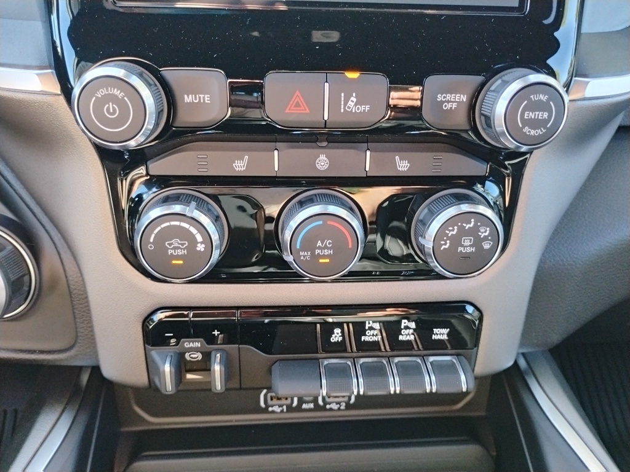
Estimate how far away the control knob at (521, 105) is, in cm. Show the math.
Endpoints: (474, 110), (567, 109)
Actual size: about 4.4 cm
Size in the image = sqrt((567 - 474)^2 + (110 - 109)^2) = 93 px
Focal length: about 510 px
Depth = focal length * actual size / size in the image = 510 * 4.4 / 93 = 24.1 cm
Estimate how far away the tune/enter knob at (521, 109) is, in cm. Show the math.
Endpoints: (475, 109), (567, 109)
Actual size: about 4.4 cm
Size in the image = 567 - 475 = 92 px
Depth = focal length * actual size / size in the image = 510 * 4.4 / 92 = 24.4 cm
